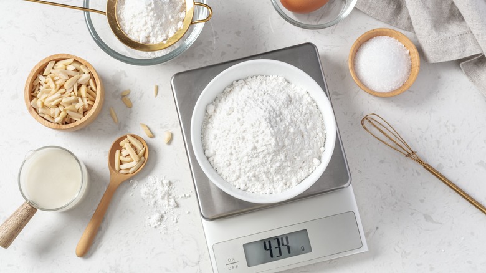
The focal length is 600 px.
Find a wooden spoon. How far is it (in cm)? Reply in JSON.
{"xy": [107, 195], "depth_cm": 69.1}
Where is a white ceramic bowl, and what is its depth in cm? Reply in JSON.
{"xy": [264, 71], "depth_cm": 63.8}
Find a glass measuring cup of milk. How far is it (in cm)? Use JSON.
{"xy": [52, 179], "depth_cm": 67.9}
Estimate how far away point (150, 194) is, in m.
0.702
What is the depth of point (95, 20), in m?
0.683
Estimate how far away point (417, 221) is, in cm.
71.4
